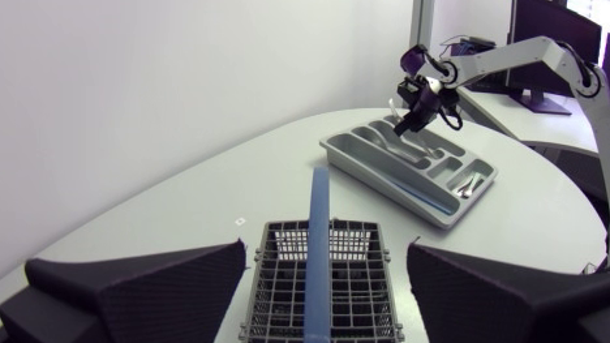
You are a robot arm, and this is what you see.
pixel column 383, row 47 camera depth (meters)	1.159
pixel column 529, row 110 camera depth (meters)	1.063
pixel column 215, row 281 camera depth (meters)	0.083
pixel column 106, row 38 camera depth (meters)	0.465
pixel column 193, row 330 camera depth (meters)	0.070
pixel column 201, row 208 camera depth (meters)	0.595
